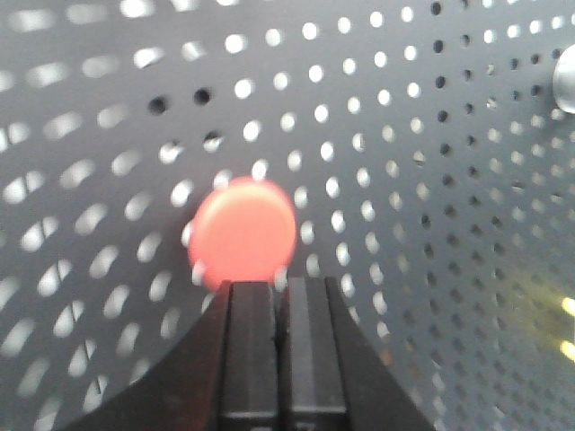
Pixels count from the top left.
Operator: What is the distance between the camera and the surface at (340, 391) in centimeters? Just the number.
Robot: 7.4
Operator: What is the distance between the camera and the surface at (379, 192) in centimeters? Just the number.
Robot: 19.8
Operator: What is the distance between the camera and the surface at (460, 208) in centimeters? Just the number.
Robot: 22.5
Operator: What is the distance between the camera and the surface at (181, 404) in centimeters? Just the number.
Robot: 6.5
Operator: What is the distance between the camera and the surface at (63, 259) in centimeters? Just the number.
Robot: 14.8
